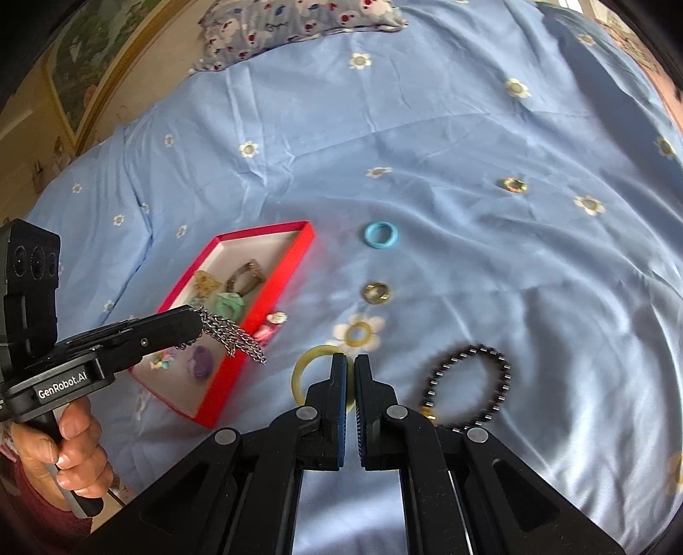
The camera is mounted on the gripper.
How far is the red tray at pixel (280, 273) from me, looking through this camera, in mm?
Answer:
297 millimetres
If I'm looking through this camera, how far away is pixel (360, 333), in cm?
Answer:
22.6 centimetres
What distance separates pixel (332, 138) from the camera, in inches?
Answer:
18.9 inches
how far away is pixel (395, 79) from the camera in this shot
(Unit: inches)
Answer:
15.5 inches
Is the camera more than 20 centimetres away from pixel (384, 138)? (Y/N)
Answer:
Y
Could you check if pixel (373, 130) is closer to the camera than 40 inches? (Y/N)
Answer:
Y
